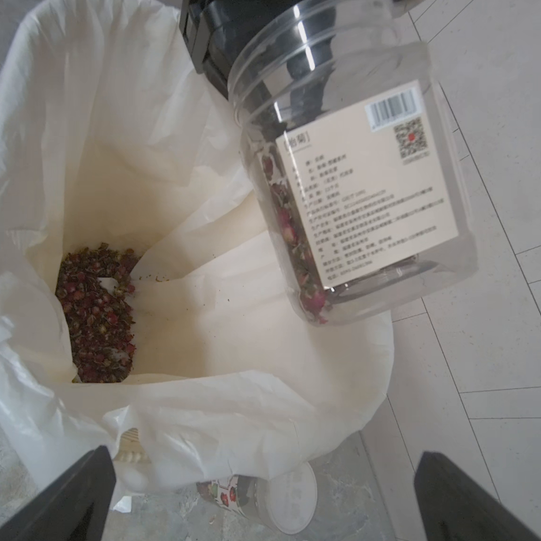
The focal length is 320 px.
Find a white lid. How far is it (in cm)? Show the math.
Pixel: (290, 496)
Edges: (268, 514), (317, 489)
Size in pixels = √((317 − 268)² + (514 − 489)²) = 55 px
True size ≈ 5.4 cm
Depth = focal length × true size / size in pixels = 320 × 5.4 / 55 = 31.4 cm
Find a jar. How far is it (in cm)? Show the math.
Pixel: (346, 133)
Edges: (254, 184), (446, 120)
Size in pixels = √((446 − 254)² + (184 − 120)²) = 202 px
True size ≈ 7.7 cm
Depth = focal length × true size / size in pixels = 320 × 7.7 / 202 = 12.2 cm
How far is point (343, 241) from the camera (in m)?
0.121
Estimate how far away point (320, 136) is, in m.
0.117
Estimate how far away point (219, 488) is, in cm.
37.4
